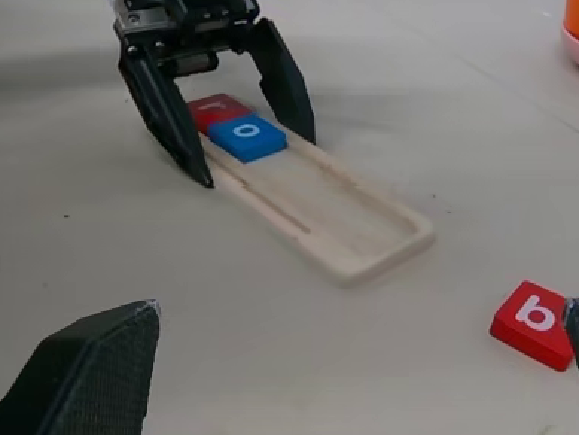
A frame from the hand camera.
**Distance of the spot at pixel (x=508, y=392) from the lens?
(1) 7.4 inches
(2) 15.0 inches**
(1)

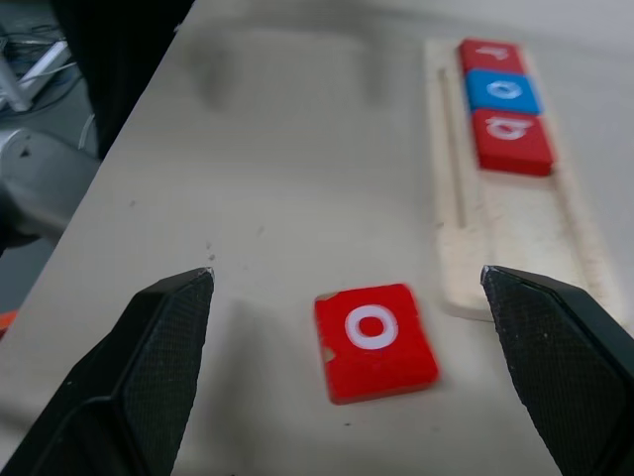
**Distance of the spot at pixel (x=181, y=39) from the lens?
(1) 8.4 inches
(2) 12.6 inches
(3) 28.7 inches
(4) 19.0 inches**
(1)

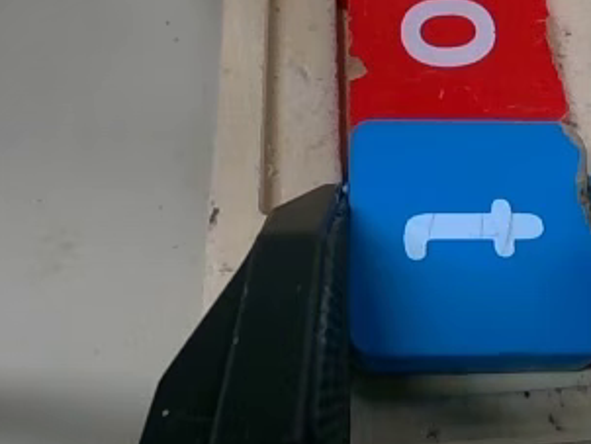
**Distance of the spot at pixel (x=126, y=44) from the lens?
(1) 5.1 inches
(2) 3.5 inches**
(1)

